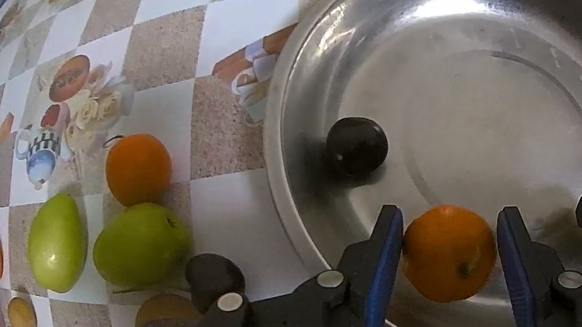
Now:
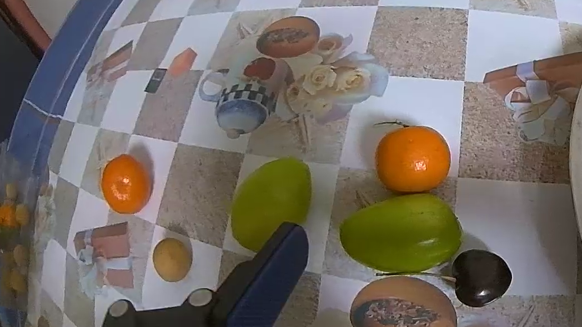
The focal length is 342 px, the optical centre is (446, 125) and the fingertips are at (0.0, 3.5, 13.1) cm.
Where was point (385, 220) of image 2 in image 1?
[112, 236]
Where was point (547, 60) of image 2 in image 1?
[278, 33]
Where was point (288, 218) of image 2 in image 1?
[69, 255]
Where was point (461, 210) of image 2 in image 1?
[196, 213]
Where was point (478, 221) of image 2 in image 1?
[214, 221]
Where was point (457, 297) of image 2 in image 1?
[195, 306]
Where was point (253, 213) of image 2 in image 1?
[40, 256]
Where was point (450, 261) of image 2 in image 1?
[183, 270]
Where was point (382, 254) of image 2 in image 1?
[122, 273]
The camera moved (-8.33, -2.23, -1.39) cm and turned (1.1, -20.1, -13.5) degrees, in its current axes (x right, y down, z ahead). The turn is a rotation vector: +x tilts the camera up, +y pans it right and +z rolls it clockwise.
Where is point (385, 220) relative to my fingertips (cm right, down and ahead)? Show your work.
In image 1: (112, 236)
Lens distortion: too large to triangulate
Depth ~ 14.1 cm
Right of the camera ~ -2.6 cm
Down from the camera ~ 4.1 cm
From the fingertips = (right, down, depth) - fingertips = (-2.6, 4.1, 14.1) - (0.0, 3.5, 13.1) = (-2.6, 0.6, 1.0) cm
Would the fingertips close on that exact spot? maybe
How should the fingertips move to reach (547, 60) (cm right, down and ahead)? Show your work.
In image 1: (278, 33)
Lens distortion: too large to triangulate
Depth ~ 21.6 cm
Right of the camera ~ 6.7 cm
Down from the camera ~ -4.3 cm
From the fingertips = (right, down, depth) - fingertips = (6.7, -4.3, 21.6) - (0.0, 3.5, 13.1) = (6.7, -7.8, 8.5) cm
Would the fingertips close on that exact spot? no
